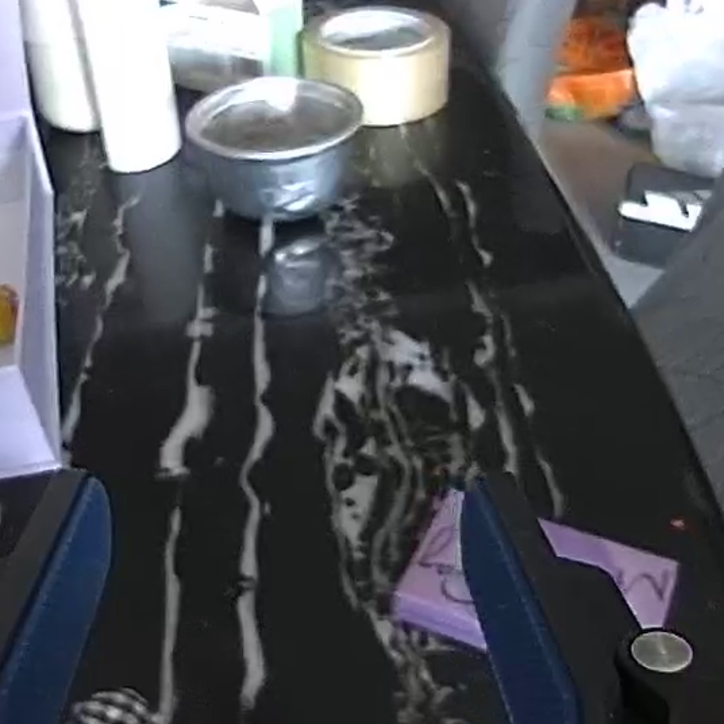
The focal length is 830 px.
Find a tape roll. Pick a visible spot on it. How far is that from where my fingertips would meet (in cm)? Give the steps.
Where the fingertips would meet: at (291, 497), depth ≈ 12.9 cm
Tape roll: at (388, 56), depth ≈ 52.3 cm
Forward = object depth - fingertip depth = 52.3 - 12.9 = 39.4 cm
Right of the fingertips ≈ 6.6 cm
Down from the fingertips ≈ -17.4 cm
Distance = sqrt(forward^2 + right^2 + down^2) = sqrt(39.4^2 + 6.6^2 + (-17.4)^2) = 43.6 cm
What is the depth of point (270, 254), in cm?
44.3
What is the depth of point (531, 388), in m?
0.351
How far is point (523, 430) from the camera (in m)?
0.333
